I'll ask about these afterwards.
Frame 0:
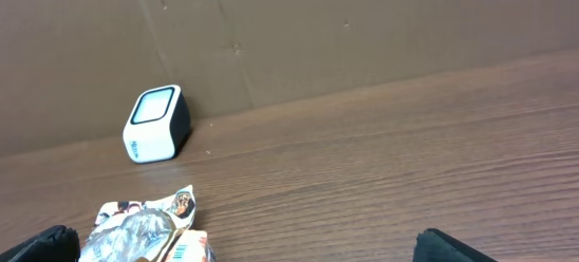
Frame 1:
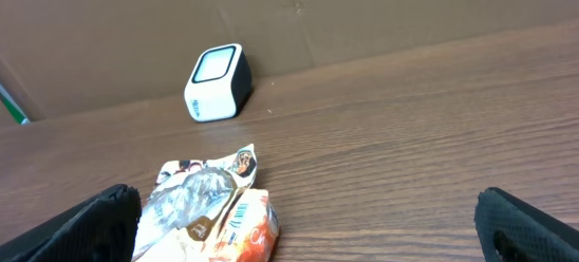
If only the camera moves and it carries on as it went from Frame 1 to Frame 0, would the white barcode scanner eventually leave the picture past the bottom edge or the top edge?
The bottom edge.

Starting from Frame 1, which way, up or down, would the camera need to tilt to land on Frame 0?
Up.

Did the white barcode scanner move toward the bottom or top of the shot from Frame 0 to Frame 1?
Top.

